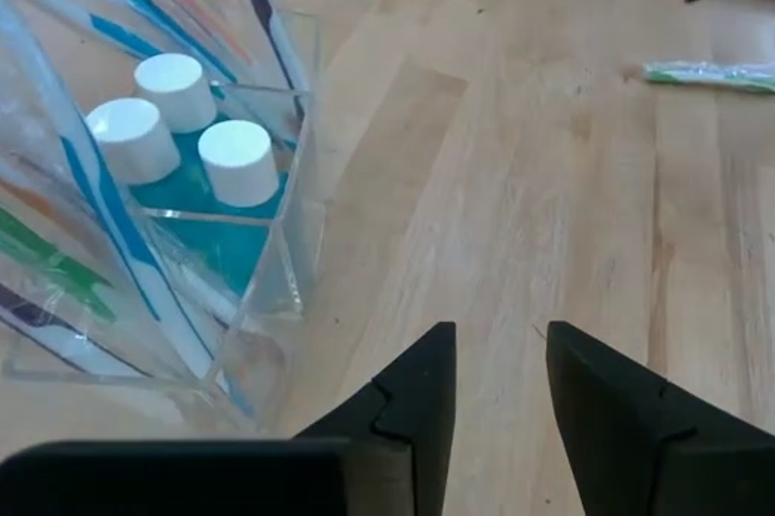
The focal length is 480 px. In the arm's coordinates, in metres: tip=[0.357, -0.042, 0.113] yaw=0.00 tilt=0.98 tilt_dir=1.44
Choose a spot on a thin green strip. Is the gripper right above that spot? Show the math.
Thin green strip: at (732, 82)
Going straight down, the gripper lands at: (431, 456)
Error right in the image: about 0.232 m
Error up in the image: about 0.286 m
Image right, in the arm's axes = (cos(yaw), sin(yaw)) = (cos(0.00), sin(0.00)) = (1.000, 0.000)
Image up, in the arm's axes = (-sin(yaw), cos(yaw)) = (0.000, 1.000)
Move = error right * image right + error up * image up = 0.232 * (1.000, 0.000) + 0.286 * (0.000, 1.000) = (0.232, 0.286) m
New position = tip + move = (0.357, -0.042) + (0.232, 0.286) = (0.589, 0.244) m
Distance to move = sqrt(0.232^2 + 0.286^2) = 0.368 m
Lined up (within 0.02 m)? 0.368 >= 0.02, so no
